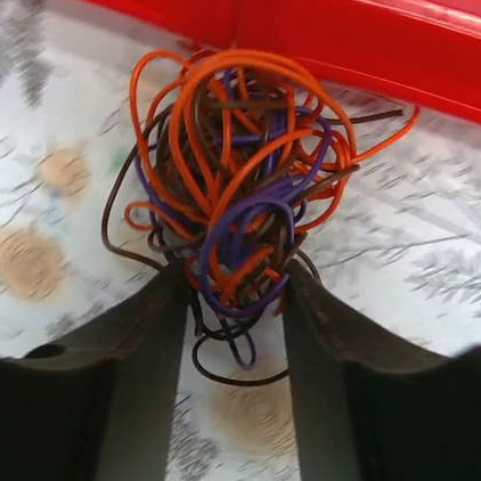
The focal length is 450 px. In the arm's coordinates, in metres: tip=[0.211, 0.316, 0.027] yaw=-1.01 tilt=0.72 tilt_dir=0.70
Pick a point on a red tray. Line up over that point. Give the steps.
Red tray: at (478, 27)
Spot straight below the gripper: (234, 269)
Offset right in the picture: about 0.060 m
Offset up in the picture: about 0.067 m
Picture right, in the arm's axes = (cos(yaw), sin(yaw)) = (cos(-1.01), sin(-1.01)) = (0.532, -0.847)
Picture up, in the arm's axes = (-sin(yaw), cos(yaw)) = (0.847, 0.532)
Move = offset right * picture right + offset up * picture up = 0.060 * (0.532, -0.847) + 0.067 * (0.847, 0.532) = (0.089, -0.015) m
Goal = tip + move = (0.211, 0.316) + (0.089, -0.015) = (0.300, 0.301) m
Distance to move = sqrt(0.089^2 + (-0.015)^2) = 0.090 m
Lined up before moving (within 0.02 m)? 0.090 >= 0.02, so no
